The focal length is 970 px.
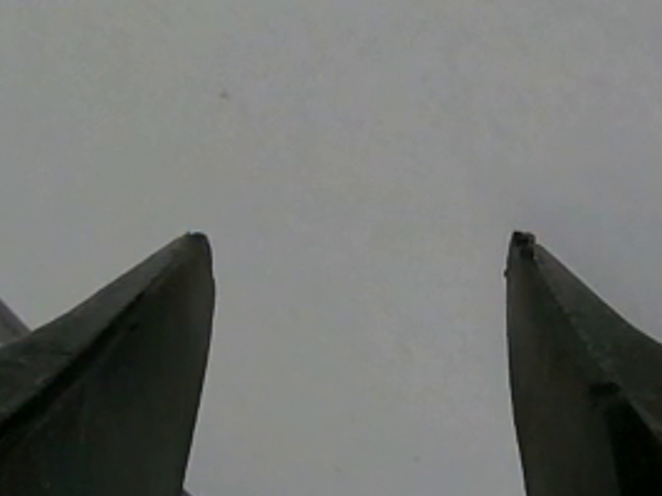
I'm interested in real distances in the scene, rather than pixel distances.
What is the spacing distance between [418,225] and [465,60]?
0.183ft

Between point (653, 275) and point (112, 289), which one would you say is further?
point (653, 275)

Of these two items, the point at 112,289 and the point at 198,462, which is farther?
the point at 198,462

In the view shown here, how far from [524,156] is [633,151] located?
31 mm

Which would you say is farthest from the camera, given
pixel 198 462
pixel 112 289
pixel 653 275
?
pixel 198 462

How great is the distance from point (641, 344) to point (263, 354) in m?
0.251

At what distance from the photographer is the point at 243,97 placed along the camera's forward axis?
0.303 meters

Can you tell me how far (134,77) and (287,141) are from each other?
0.183 ft

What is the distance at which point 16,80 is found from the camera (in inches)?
13.14

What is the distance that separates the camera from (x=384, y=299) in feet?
1.037

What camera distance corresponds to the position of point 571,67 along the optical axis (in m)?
0.260

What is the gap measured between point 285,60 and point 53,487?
0.220 metres

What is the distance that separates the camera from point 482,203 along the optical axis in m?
0.288

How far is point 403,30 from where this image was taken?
0.896 ft

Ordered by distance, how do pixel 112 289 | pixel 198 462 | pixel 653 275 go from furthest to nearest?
pixel 198 462 → pixel 653 275 → pixel 112 289

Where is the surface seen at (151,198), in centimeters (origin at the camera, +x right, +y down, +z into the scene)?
(-6.0, -1.7, 33.3)

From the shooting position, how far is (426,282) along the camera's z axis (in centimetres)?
30.7

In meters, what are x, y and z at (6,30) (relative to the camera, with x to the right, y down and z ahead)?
(-0.109, -0.073, 0.326)

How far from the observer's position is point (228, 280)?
0.336m

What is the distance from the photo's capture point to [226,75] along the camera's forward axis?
11.88 inches

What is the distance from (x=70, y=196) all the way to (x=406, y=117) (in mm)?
131

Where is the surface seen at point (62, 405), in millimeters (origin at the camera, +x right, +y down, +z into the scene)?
(-23, 14, 88)
